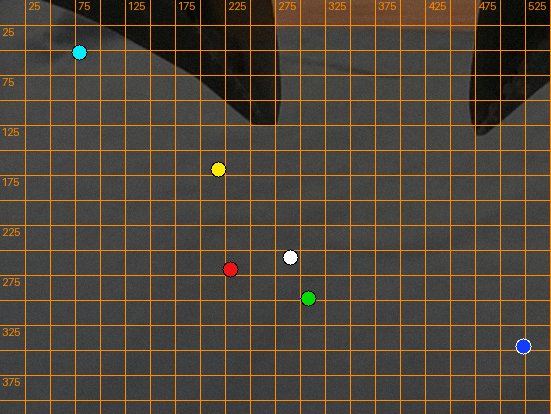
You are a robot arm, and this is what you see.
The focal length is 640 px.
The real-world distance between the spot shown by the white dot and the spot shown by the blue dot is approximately 10.3 cm.
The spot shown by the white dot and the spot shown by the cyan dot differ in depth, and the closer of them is the spot shown by the white dot.
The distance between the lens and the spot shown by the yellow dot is 32.5 cm.
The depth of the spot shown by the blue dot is 21.7 cm.
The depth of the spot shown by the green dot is 26.0 cm.
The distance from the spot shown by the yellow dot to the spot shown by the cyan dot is 17.4 cm.
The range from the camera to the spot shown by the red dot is 28.4 cm.
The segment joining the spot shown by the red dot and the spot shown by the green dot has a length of 4.1 cm.
